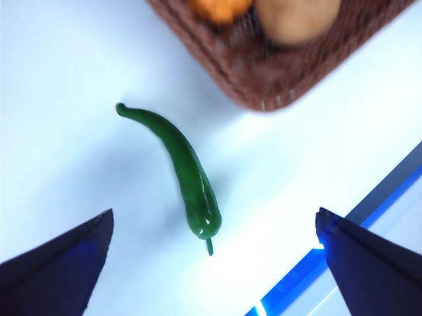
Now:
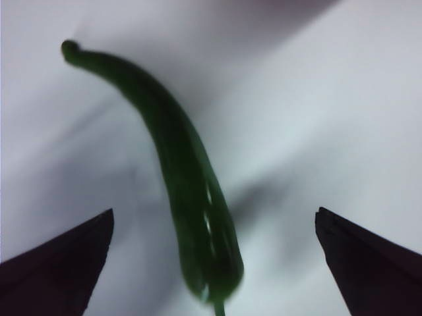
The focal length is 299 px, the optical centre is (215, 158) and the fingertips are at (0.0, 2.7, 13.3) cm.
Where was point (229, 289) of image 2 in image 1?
[214, 231]
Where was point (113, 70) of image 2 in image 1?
[146, 118]
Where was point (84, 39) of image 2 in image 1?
[126, 102]
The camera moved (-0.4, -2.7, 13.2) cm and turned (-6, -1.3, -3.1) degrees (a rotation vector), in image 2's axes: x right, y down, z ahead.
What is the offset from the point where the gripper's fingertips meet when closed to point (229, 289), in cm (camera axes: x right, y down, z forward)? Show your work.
Same point in image 1: (214, 231)
Lens distortion: small
With the camera's turn undone = (214, 231) rotated by (6, 1.3, 3.1) degrees = (218, 199)
Shift in y = 199 - 289 = -90 px
Pixels from centre = 199 - 158 = 41 px
Depth = (focal length * move down - pixels from centre * move ahead) / shift = (299 * (-2.7) - 41 * 13.2) / (-90) = (-807.3 - 541.2) / (-90) = -1348.5 / (-90) = 15.0 cm
Right of the camera = (x - centre x) * depth / focal length = (229 - 215) * 15.0 / 299 = 0.7 cm
Down from the camera = (y - centre y) * depth / focal length = (289 - 158) * 15.0 / 299 = 6.6 cm
Offset = (right, down, depth) - fingertips = (0.7, 6.6, 15.0) - (0.0, 2.7, 13.3) = (0.7, 3.9, 1.7) cm
Would the fingertips close on that exact spot? no
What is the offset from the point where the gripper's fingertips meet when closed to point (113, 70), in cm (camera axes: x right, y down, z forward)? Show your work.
Same point in image 1: (146, 118)
Lens distortion: small
With the camera's turn undone = (146, 118) rotated by (6, 1.3, 3.1) degrees = (155, 82)
Shift in x = 155 - 113 = 42 px
Pixels from centre = 155 - 215 = -60 px
Depth = (focal length * move right - pixels from centre * move ahead) / shift = (299 * (-0.4) - (-60) * 13.2) / 42 = (-119.6 - (-792)) / 42 = 672.4 / 42 = 16.0 cm
Right of the camera = (x - centre x) * depth / focal length = (113 - 215) * 16.0 / 299 = -5.5 cm
Down from the camera = (y - centre y) * depth / focal length = (70 - 158) * 16.0 / 299 = -4.7 cm
Offset = (right, down, depth) - fingertips = (-5.5, -4.7, 16.0) - (0.0, 2.7, 13.3) = (-5.5, -7.4, 2.7) cm
Would the fingertips close on that exact spot? no
